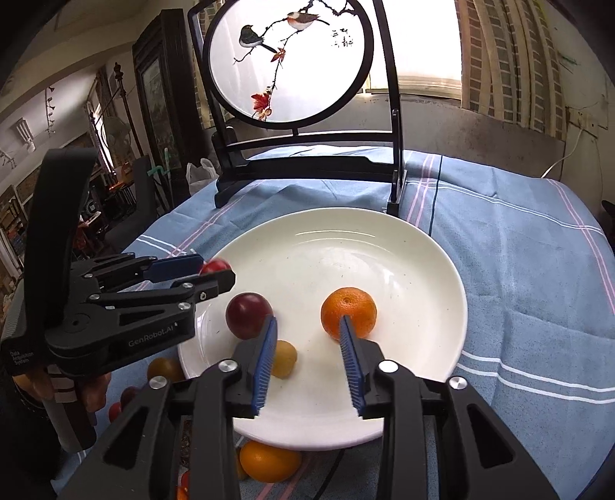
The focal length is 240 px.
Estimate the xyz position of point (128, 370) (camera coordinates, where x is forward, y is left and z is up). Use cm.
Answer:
(18.5, 20.2, -12.1)

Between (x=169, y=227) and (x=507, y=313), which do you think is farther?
(x=169, y=227)

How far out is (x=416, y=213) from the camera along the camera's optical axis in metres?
0.31

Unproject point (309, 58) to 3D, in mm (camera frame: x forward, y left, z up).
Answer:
(257, -1, 305)

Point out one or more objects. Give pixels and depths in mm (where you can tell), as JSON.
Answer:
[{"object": "orange mandarin", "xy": [349, 312]}, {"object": "white plate", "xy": [404, 269], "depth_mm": 223}, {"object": "small yellow fruit", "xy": [285, 358], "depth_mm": 162}, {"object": "dark red plum", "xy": [248, 314], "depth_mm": 179}, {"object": "small red tomato", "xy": [216, 265], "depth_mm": 178}, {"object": "black stand", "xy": [308, 169], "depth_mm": 390}]

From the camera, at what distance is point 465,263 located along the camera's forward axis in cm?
22.4

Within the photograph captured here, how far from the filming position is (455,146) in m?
0.75

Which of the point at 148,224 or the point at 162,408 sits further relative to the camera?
the point at 148,224

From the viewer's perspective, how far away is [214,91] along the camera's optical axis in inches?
12.88

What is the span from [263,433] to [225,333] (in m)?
0.11

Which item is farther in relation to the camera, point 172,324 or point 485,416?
point 172,324

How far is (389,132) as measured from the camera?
28.8 centimetres

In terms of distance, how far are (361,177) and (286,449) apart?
14.19 inches

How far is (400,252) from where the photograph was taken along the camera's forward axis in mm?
235

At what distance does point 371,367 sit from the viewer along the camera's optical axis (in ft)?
0.26

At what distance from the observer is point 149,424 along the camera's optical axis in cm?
4.4

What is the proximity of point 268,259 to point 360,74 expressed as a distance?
292mm

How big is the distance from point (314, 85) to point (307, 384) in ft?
1.25
